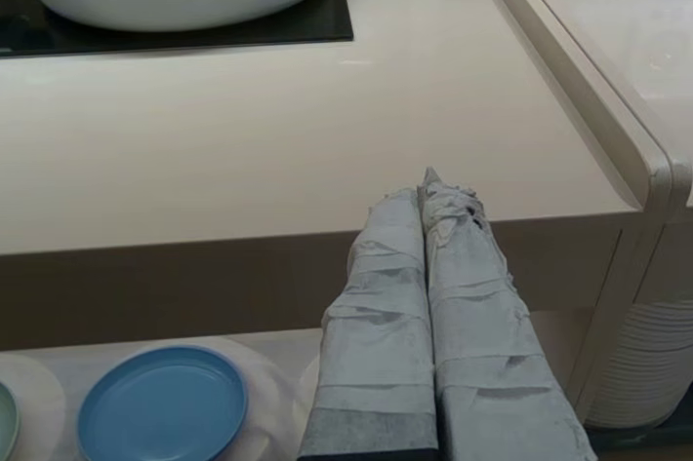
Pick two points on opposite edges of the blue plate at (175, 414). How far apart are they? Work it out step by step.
Actual size ~ 19.2 cm
Edges: (79, 414), (245, 414)
Size in the image = 245 - 79 = 166 px
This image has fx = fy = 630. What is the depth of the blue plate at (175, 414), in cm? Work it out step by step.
Depth = focal length * actual size / size in the image = 630 * 19.2 / 166 = 72.9 cm
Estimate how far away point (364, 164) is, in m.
0.432
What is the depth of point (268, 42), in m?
0.571
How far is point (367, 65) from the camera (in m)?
0.539
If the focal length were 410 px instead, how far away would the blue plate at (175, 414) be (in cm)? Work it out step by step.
Depth = focal length * actual size / size in the image = 410 * 19.2 / 166 = 47.4 cm
